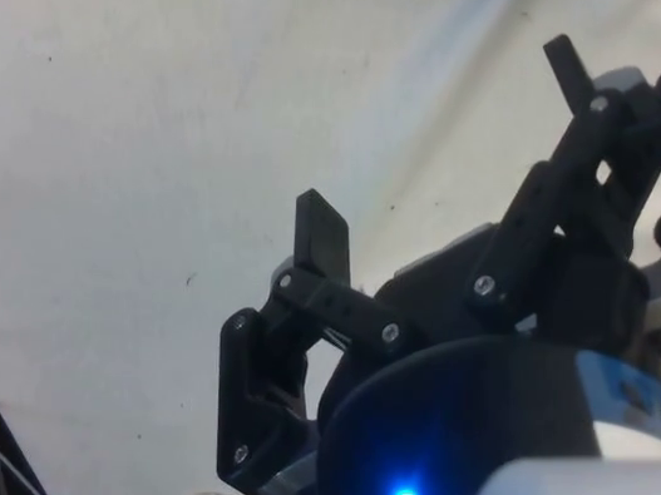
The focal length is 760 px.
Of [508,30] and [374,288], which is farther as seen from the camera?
[374,288]

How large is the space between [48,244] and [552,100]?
1.401 ft

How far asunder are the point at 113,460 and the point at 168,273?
26.4cm

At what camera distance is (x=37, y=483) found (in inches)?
32.92

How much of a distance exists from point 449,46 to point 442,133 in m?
0.071

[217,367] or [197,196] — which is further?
[217,367]

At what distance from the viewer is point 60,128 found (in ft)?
1.916

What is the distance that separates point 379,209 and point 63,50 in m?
0.272

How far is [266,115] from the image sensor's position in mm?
585

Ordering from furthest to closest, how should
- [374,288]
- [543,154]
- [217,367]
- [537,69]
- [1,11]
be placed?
[217,367] → [374,288] → [543,154] → [537,69] → [1,11]

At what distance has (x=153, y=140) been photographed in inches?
23.36

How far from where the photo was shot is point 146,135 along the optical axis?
591mm

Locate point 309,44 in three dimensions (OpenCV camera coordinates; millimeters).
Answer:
(-15, -147, 553)

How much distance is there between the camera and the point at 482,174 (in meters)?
0.625

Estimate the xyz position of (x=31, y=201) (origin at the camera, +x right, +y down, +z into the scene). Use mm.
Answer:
(-241, -37, 620)

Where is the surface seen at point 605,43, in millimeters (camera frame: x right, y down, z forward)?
(202, -150, 563)

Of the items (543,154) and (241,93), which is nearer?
(241,93)

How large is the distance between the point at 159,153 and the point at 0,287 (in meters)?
0.201

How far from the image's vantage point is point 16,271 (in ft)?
2.169

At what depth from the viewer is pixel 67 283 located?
672 millimetres

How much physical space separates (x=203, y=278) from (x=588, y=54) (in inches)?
14.37

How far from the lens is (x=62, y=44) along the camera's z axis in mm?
545

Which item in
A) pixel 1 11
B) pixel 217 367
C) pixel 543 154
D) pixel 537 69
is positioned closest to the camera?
pixel 1 11
